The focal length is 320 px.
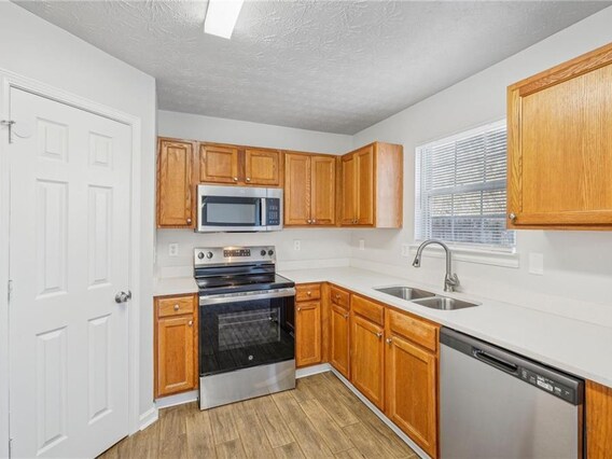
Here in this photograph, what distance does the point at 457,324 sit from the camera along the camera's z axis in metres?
1.64

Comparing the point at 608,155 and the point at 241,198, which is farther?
the point at 241,198

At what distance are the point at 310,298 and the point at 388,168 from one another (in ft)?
4.63

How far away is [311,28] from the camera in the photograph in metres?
1.77

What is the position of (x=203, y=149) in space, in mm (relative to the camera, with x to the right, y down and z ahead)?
(-931, -731, 2952)

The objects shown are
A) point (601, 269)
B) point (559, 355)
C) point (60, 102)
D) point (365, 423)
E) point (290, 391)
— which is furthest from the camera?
point (290, 391)

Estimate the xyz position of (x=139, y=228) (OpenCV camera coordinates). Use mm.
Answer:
(-1152, -3, 2271)

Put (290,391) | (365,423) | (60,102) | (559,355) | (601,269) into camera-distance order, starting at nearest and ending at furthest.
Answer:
(559,355), (601,269), (60,102), (365,423), (290,391)

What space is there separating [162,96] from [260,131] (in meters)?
1.04

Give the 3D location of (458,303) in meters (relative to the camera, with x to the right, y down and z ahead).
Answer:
(1.08, 0.52, 2.21)

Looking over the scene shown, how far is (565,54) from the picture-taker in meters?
1.72

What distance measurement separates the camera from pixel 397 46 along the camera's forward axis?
1911 mm

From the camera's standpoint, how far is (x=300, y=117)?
330cm

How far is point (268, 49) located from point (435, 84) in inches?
51.1

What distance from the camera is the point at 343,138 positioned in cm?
394

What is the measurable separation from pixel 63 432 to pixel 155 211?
5.01 feet

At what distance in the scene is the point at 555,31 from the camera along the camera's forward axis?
174 cm

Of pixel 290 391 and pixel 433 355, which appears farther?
pixel 290 391

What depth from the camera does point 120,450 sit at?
2079 millimetres

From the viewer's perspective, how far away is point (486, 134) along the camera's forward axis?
220cm

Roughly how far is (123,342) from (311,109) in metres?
2.44

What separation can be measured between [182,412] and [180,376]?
0.86 ft

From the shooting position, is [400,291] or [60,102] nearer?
[60,102]
